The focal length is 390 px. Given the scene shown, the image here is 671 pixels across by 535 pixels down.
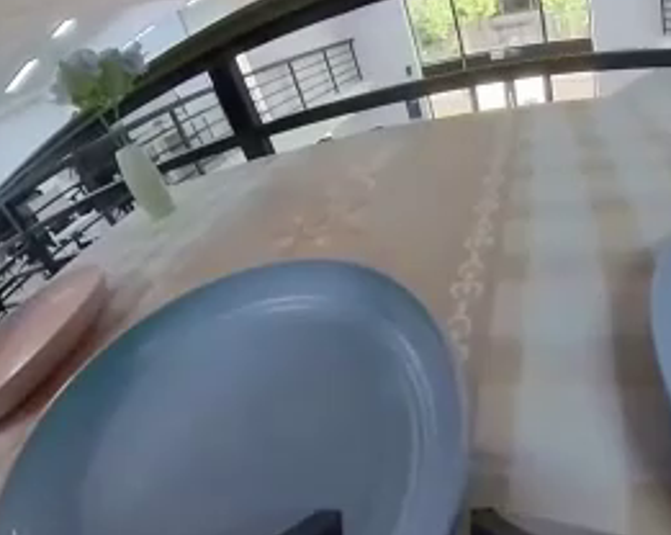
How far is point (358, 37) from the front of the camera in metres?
7.24

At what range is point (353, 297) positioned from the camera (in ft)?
0.66

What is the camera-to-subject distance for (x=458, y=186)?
1.100 ft

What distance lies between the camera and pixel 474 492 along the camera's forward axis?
116 millimetres

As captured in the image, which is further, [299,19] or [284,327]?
[299,19]

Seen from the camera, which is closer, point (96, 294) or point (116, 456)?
point (116, 456)

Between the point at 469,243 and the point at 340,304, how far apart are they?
107 mm

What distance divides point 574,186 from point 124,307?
1.433 ft

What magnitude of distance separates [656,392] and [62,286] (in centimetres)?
61.2

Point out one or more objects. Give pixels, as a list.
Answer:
- pink plate [26,348]

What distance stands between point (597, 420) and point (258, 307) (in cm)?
17.1

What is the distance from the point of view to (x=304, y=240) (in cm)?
35.2

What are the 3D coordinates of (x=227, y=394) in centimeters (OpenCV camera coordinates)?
(-5.0, 5.6, 16.8)

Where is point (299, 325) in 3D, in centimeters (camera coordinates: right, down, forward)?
(-1.7, 2.7, 18.4)

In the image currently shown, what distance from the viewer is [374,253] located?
286mm

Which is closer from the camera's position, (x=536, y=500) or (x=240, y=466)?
(x=536, y=500)

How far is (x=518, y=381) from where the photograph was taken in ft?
0.48

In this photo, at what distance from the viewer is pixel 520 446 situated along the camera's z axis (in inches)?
4.86
